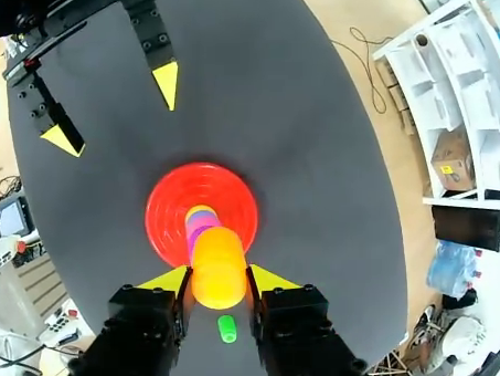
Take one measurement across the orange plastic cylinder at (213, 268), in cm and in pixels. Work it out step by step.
True size ≈ 2.4 cm
Endpoints: (192, 268), (245, 268)
Size in pixels = 245 − 192 = 53 px
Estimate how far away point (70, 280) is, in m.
0.330
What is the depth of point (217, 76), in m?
0.364
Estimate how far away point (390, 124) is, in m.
1.207
